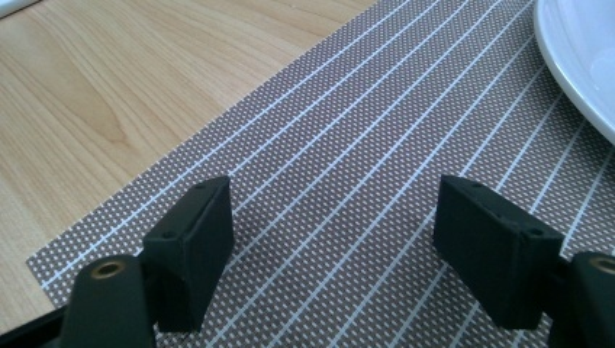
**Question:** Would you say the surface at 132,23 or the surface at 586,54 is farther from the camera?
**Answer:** The surface at 132,23

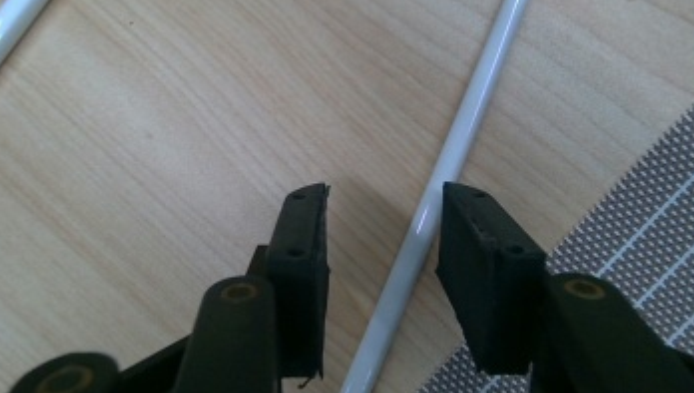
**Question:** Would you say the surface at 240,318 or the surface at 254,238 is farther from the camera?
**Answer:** The surface at 254,238

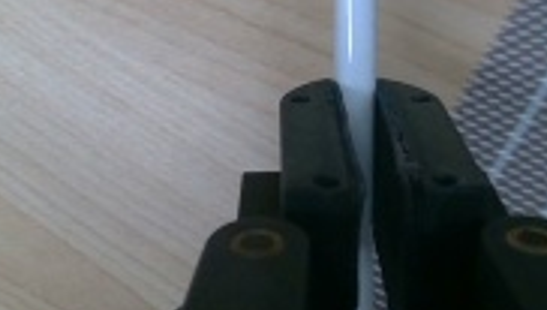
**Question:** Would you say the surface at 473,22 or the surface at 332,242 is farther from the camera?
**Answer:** The surface at 473,22

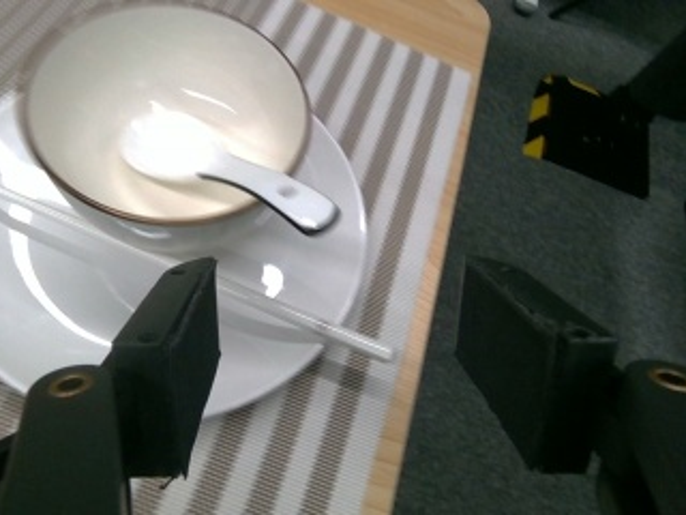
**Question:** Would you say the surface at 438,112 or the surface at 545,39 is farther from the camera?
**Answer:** The surface at 545,39

